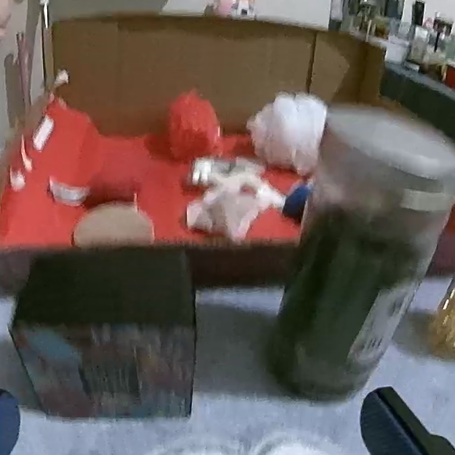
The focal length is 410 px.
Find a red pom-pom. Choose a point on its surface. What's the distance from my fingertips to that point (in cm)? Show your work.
Where the fingertips would meet: pixel (187, 380), depth ≈ 13.1 cm
Red pom-pom: pixel (193, 119), depth ≈ 36.3 cm
Forward = object depth - fingertip depth = 36.3 - 13.1 = 23.2 cm
Right of the fingertips ≈ 0.5 cm
Down from the fingertips ≈ -17.6 cm
Distance = √(forward² + right² + down²) = √(23.2² + 0.5² + (-17.6)²) = 29.1 cm
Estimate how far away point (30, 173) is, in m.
0.292
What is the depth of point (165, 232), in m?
0.289
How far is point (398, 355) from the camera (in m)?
0.213
